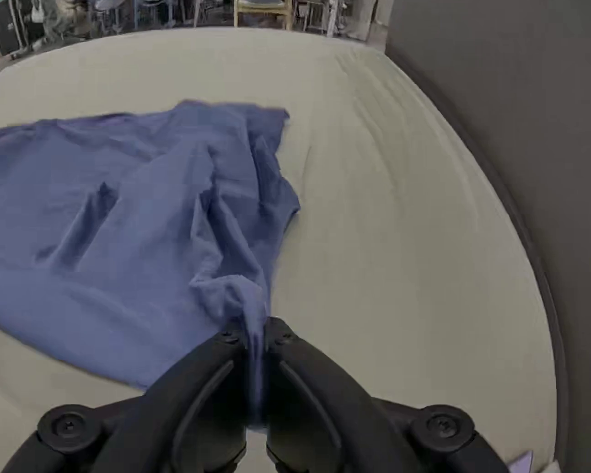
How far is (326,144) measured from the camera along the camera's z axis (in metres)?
0.381

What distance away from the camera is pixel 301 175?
33.2 cm

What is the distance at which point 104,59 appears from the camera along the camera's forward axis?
1.672ft

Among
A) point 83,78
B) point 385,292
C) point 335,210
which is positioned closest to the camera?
point 385,292

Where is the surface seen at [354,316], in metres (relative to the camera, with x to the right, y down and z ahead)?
(0.057, 0.077, 0.240)

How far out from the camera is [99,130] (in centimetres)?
29.8

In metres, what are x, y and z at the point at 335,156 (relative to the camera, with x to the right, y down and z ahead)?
(0.061, -0.115, 0.367)

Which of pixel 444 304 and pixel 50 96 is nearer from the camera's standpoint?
pixel 444 304

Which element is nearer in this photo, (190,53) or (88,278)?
(88,278)

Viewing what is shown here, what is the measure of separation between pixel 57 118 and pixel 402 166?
0.651 metres

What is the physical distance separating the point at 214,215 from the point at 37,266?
0.594 feet

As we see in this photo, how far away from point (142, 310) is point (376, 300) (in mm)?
213

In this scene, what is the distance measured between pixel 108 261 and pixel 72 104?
0.465 meters

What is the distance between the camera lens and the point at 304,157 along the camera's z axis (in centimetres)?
35.3

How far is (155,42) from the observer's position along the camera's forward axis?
0.610 metres

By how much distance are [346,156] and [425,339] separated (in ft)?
0.876

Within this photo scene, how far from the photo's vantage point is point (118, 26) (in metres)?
2.061

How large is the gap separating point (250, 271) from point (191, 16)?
3563 millimetres

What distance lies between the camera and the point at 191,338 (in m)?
0.156

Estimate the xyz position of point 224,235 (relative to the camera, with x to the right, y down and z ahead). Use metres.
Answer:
(-0.063, -0.001, 0.224)

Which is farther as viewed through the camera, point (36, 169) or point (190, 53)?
point (190, 53)

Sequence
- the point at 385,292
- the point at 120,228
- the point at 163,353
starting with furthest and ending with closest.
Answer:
the point at 385,292 → the point at 120,228 → the point at 163,353

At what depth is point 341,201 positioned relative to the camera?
1.043 feet
